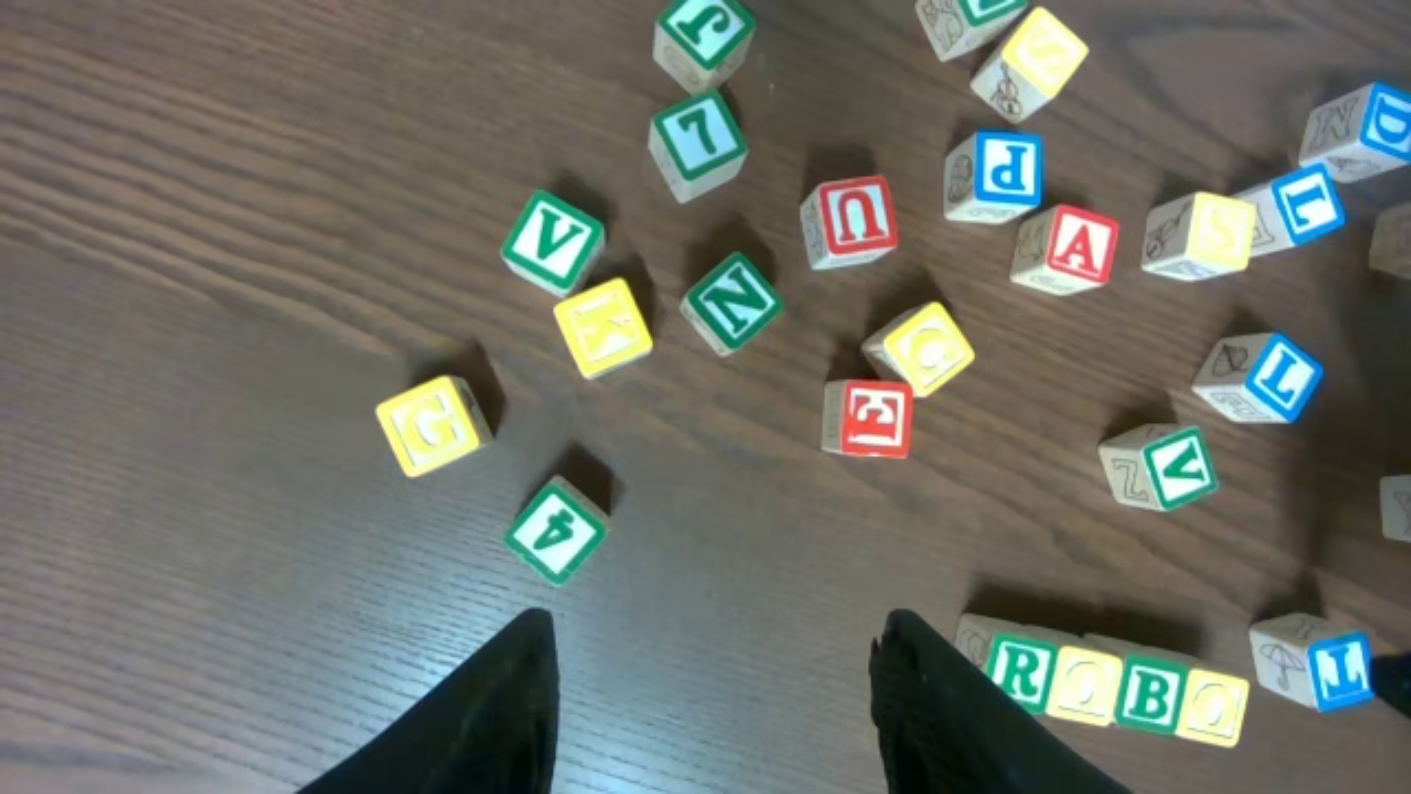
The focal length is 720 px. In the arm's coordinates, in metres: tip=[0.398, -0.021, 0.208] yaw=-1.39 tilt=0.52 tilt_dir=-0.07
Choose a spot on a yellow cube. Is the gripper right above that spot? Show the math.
Yellow cube: at (600, 318)
Where the gripper would land: (635, 499)
Error right in the image: about -0.016 m
Error up in the image: about 0.072 m
Image right, in the arm's axes = (cos(yaw), sin(yaw)) = (cos(-1.39), sin(-1.39)) = (0.180, -0.984)
Image up, in the arm's axes = (-sin(yaw), cos(yaw)) = (0.984, 0.180)
Move = error right * image right + error up * image up = -0.016 * (0.180, -0.984) + 0.072 * (0.984, 0.180) = (0.068, 0.029) m
Target = tip + move = (0.398, -0.021) + (0.068, 0.029) = (0.466, 0.008) m
Length of the move = sqrt(0.068^2 + 0.029^2) = 0.074 m
Lined up (within 0.02 m)? 0.074 >= 0.02, so no
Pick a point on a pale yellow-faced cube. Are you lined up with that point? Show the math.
Pale yellow-faced cube: at (918, 351)
Where the gripper would land: (635, 499)
Error right in the image: about 0.112 m
Error up in the image: about 0.063 m
Image right, in the arm's axes = (cos(yaw), sin(yaw)) = (cos(-1.39), sin(-1.39)) = (0.180, -0.984)
Image up, in the arm's axes = (-sin(yaw), cos(yaw)) = (0.984, 0.180)
Move = error right * image right + error up * image up = 0.112 * (0.180, -0.984) + 0.063 * (0.984, 0.180) = (0.082, -0.099) m
Target = tip + move = (0.398, -0.021) + (0.082, -0.099) = (0.480, -0.120) m
Length of the move = sqrt(0.082^2 + (-0.099)^2) = 0.129 m
Lined up (within 0.02 m)? 0.129 >= 0.02, so no
